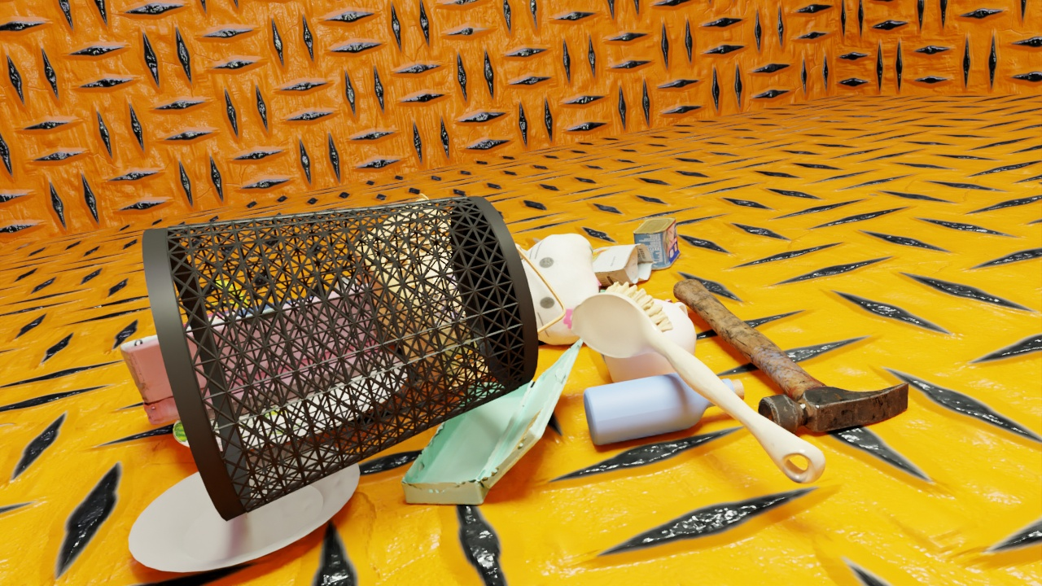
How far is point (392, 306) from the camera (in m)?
0.902
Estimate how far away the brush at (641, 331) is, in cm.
57.0
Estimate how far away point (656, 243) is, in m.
1.084
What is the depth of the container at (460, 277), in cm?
78.4
